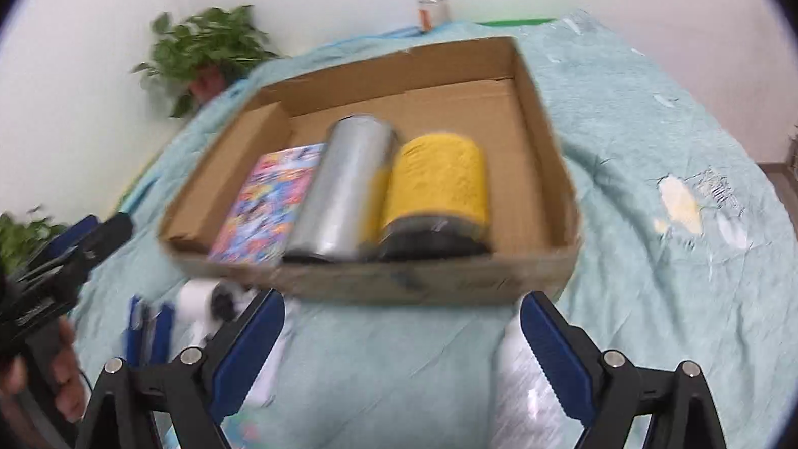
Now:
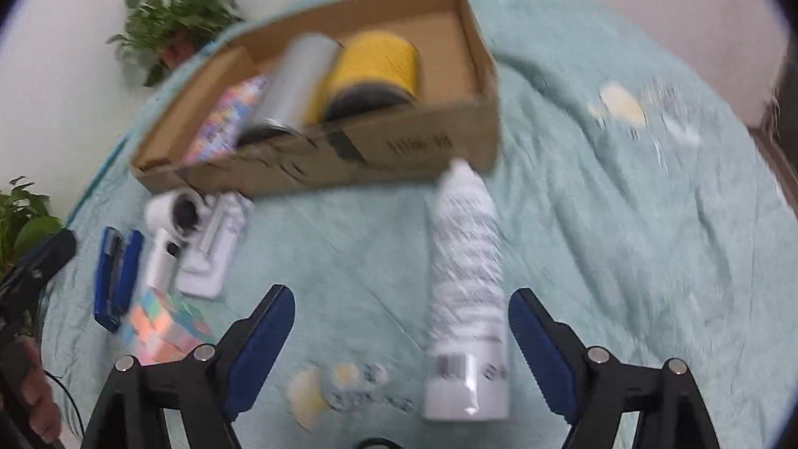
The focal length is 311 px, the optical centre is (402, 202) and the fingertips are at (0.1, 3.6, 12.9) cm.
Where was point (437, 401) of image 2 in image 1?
out of view
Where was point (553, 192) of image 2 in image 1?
[614, 326]
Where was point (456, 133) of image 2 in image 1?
[530, 276]
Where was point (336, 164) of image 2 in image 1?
[396, 290]
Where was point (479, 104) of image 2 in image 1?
[560, 258]
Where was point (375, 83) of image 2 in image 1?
[444, 216]
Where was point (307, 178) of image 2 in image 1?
[363, 294]
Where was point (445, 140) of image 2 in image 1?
[516, 282]
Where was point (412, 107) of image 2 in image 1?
[488, 259]
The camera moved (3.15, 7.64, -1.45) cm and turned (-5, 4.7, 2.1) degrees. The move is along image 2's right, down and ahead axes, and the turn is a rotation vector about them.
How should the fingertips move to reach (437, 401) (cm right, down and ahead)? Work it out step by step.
Same point in image 1: out of view, so can't triangulate
Depth: about 12.2 cm
Right of the camera: about 1.6 cm
Down from the camera: about 9.2 cm
From the fingertips = (right, down, depth) - fingertips = (1.6, 9.2, 12.2) - (0.1, 3.6, 12.9) = (1.5, 5.6, -0.7) cm
Between the fingers? no
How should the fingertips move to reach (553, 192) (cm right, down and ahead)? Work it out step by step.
Same point in image 1: (614, 326)
Lens distortion: too large to triangulate
Depth: about 20.9 cm
Right of the camera: about 11.1 cm
Down from the camera: about -0.7 cm
From the fingertips = (right, down, depth) - fingertips = (11.1, -0.7, 20.9) - (0.1, 3.6, 12.9) = (11.0, -4.3, 8.0) cm
Between the fingers? no
